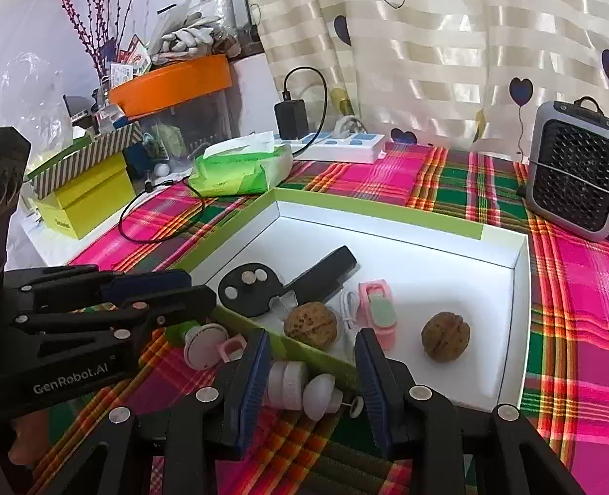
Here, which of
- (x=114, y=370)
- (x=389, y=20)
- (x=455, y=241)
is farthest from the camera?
(x=389, y=20)

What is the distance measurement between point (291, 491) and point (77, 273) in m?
0.177

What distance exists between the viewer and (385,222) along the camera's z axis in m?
0.250

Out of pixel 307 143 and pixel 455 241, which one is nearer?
pixel 455 241

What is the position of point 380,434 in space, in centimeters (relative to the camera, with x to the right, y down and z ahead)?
(2.1, 5.2, 7.0)

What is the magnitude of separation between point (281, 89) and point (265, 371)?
1.829ft

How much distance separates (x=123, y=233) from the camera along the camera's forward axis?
14.48 inches

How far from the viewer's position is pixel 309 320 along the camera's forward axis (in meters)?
0.168

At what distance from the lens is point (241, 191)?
370mm

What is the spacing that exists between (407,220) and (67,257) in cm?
46.9

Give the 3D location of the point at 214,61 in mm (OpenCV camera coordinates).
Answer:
(-177, -368, 488)

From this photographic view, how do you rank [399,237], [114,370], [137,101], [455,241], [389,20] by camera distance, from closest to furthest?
[114,370], [455,241], [399,237], [389,20], [137,101]

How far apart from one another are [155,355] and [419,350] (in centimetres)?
18.5

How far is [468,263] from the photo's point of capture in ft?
0.711

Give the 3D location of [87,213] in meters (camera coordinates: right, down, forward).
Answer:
(-0.365, -0.062, 0.404)

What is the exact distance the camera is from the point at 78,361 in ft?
0.251

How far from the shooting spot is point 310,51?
437 mm

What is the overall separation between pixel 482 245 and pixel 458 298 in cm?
5.2

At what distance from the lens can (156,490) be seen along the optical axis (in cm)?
11.0

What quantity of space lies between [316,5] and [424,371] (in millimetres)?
523

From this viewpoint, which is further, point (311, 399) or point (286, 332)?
point (286, 332)

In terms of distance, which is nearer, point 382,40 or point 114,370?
point 114,370

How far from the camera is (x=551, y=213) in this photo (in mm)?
235
